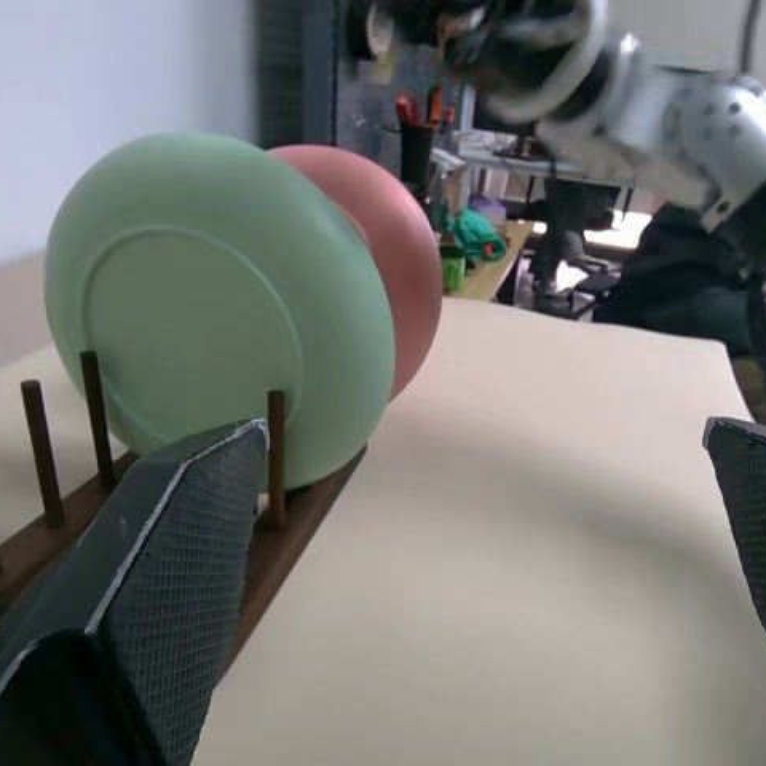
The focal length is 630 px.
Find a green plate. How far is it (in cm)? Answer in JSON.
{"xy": [217, 283], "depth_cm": 25.2}
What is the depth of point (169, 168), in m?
0.241
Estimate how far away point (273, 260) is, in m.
0.244
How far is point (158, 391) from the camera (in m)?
0.284
